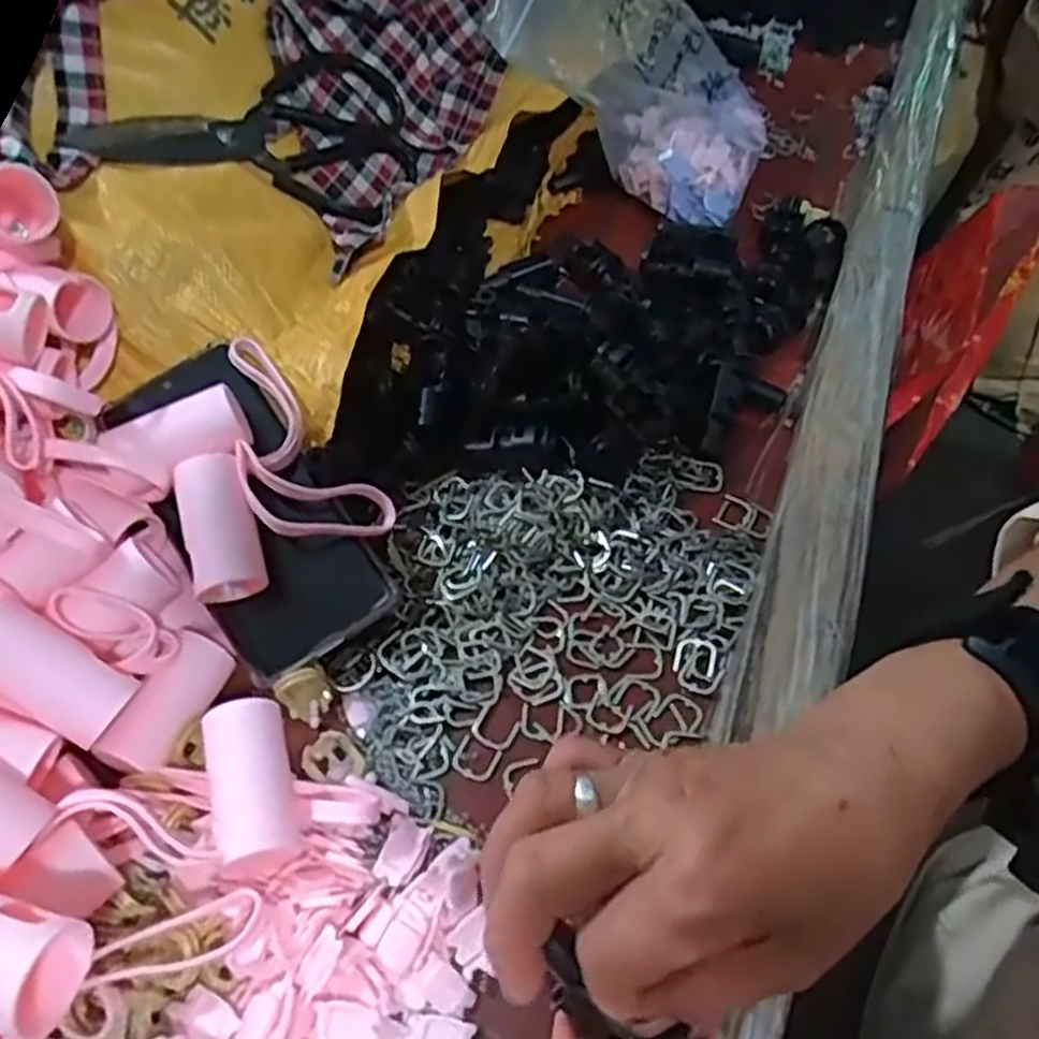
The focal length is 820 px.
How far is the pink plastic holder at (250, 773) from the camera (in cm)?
32.8
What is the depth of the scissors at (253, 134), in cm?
49.1
